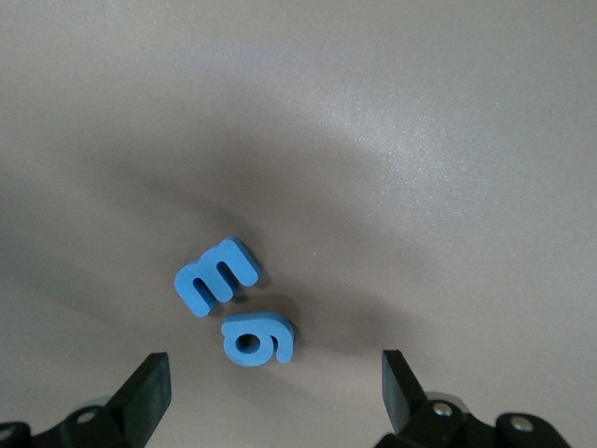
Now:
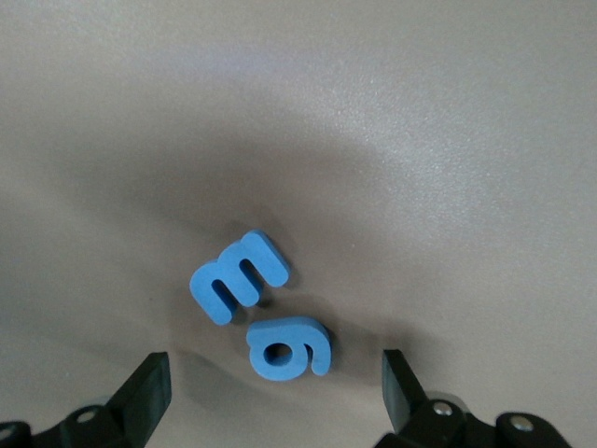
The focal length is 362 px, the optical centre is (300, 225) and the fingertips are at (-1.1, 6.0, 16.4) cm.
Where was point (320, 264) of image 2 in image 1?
[291, 265]
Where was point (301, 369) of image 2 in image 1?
[268, 356]
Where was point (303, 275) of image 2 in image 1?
[272, 276]
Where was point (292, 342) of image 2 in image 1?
[260, 333]
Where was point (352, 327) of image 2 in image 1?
[315, 320]
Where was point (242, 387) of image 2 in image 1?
[218, 371]
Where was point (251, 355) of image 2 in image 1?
[225, 343]
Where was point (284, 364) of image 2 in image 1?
[253, 352]
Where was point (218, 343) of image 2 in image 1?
[198, 332]
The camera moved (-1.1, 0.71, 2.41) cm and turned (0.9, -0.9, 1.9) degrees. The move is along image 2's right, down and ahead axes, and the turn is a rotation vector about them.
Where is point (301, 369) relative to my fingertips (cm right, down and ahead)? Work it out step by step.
Same point in image 1: (268, 356)
Lens distortion: small
Corrected for the turn = (268, 356) rotated by (-0.9, 0.9, -1.9) degrees = (278, 363)
Parallax in x = 278 - 301 = -23 px
Pixels from centre = 278 - 300 = -22 px
Depth = (focal length * move right - pixels from centre * move ahead) / parallax = (362 * (-1.1) - (-22) * 2.41) / (-23) = (-398.2 - (-53.02)) / (-23) = -345.18 / (-23) = 15.0 cm
Right of the camera = (x - centre x) * depth / focal length = (301 - 300) * 15.0 / 362 = 0.0 cm
Down from the camera = (y - centre y) * depth / focal length = (369 - 225) * 15.0 / 362 = 6.0 cm
Offset = (right, down, depth) - fingertips = (0.0, 6.0, 15.0) - (-1.1, 6.0, 16.4) = (1.1, 0.0, -1.4) cm
Is that point where the fingertips would close? yes
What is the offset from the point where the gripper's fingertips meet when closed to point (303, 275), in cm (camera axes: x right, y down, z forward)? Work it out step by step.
Same point in image 1: (272, 276)
Lens distortion: small
Corrected for the turn = (272, 276) rotated by (-0.9, 0.9, -1.9) degrees = (279, 283)
Parallax in x = 279 - 303 = -24 px
Pixels from centre = 279 - 300 = -21 px
Depth = (focal length * move right - pixels from centre * move ahead) / parallax = (362 * (-1.1) - (-21) * 2.41) / (-24) = (-398.2 - (-50.61)) / (-24) = -347.59 / (-24) = 14.5 cm
Right of the camera = (x - centre x) * depth / focal length = (303 - 300) * 14.5 / 362 = 0.1 cm
Down from the camera = (y - centre y) * depth / focal length = (275 - 225) * 14.5 / 362 = 2.0 cm
Offset = (right, down, depth) - fingertips = (0.1, 2.0, 14.5) - (-1.1, 6.0, 16.4) = (1.2, -4.0, -1.9) cm
Is that point where the fingertips would close? no
